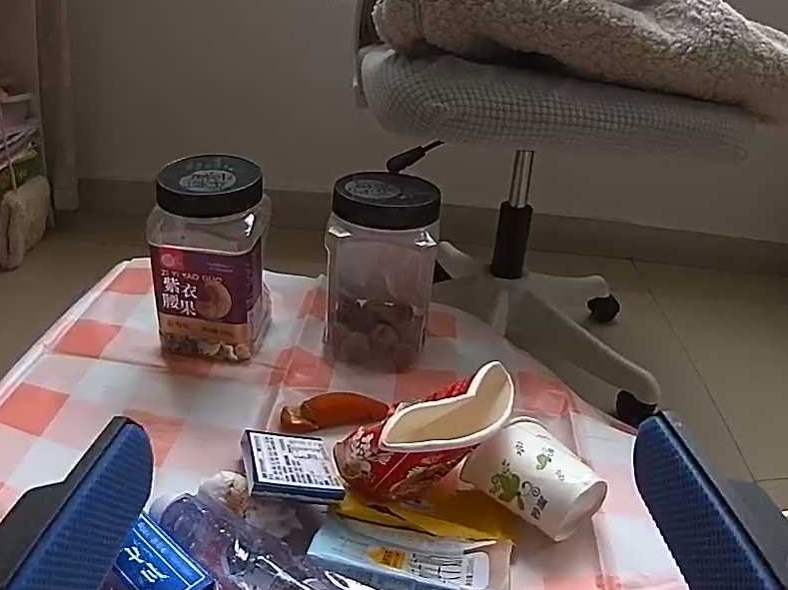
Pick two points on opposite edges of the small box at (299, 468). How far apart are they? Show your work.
Actual size: about 6.1 cm
Endpoints: (241, 462), (336, 472)
Size in pixels = sqrt((336 - 241)^2 + (472 - 462)^2) = 96 px
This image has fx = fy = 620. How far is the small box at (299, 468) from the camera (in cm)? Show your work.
Depth = focal length * actual size / size in pixels = 620 * 6.1 / 96 = 39.4 cm
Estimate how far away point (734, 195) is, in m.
1.383
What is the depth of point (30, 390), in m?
0.469
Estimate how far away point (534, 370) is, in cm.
56.5
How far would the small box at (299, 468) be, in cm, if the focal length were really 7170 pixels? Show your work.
Depth = focal length * actual size / size in pixels = 7170 * 6.1 / 96 = 455.6 cm
